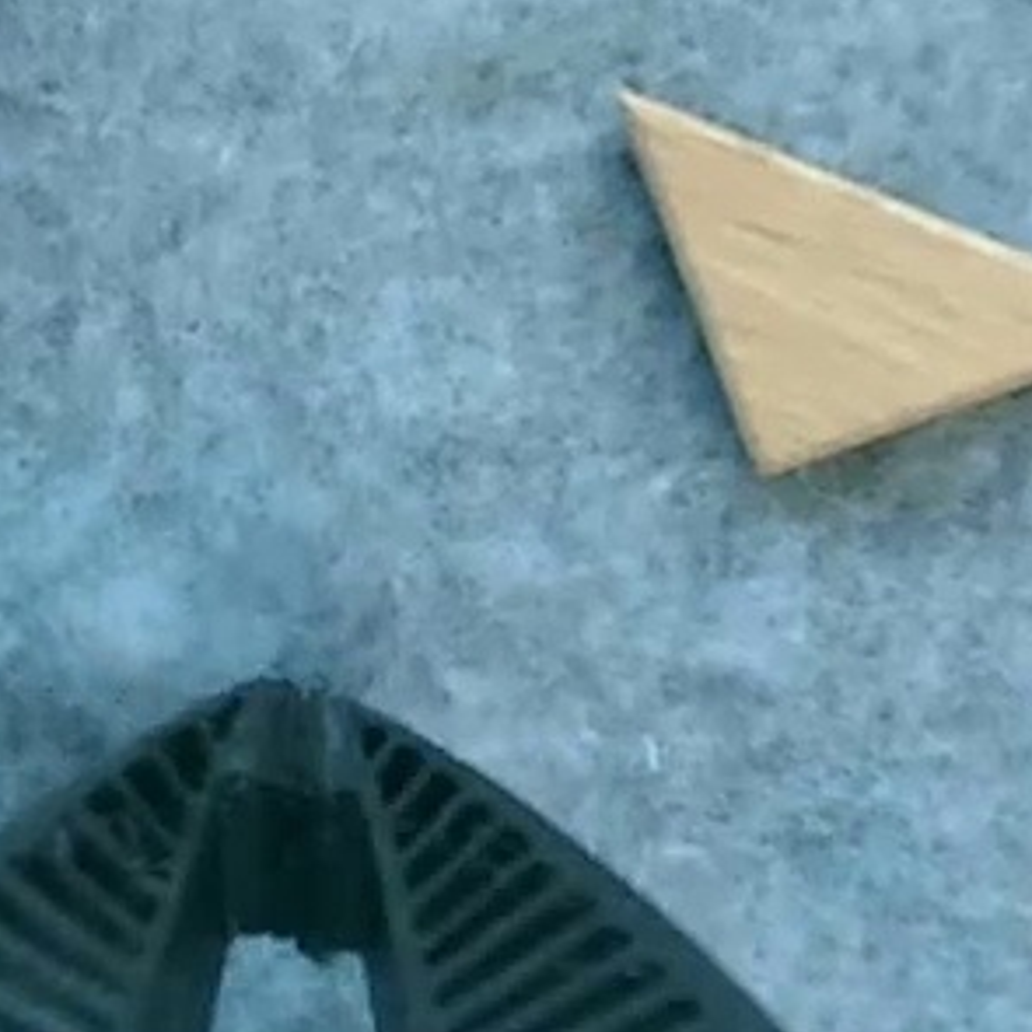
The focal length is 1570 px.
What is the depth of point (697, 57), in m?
0.136
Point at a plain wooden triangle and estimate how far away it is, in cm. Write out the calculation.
Position in the image: (862, 285)
Endpoints: (796, 468), (906, 203)
Size in the image = sqrt((906 - 796)**2 + (468 - 203)**2) = 287 px
Actual size ~ 2.3 cm
Depth = focal length * actual size / size in the image = 1570 * 2.3 / 287 = 12.6 cm
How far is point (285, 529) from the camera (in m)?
0.137
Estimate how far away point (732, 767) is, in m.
0.130
